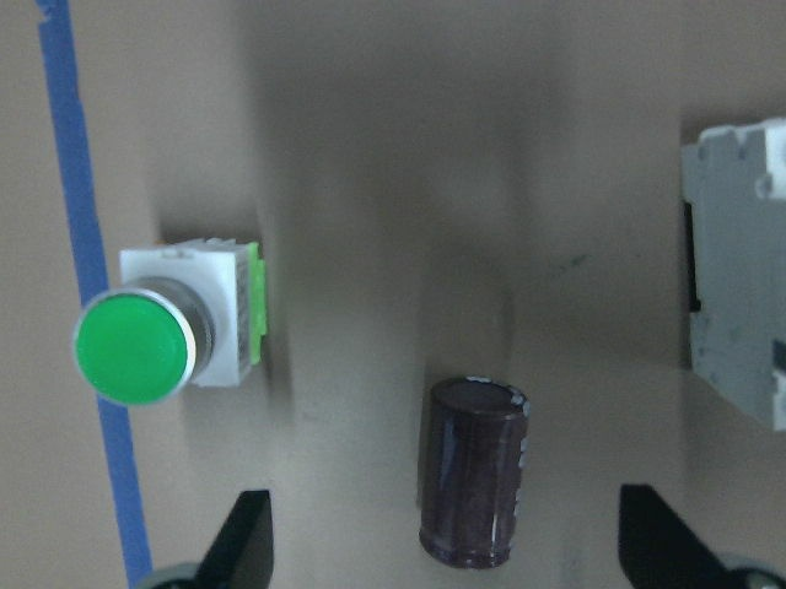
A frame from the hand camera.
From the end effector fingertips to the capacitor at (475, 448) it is 2 cm.
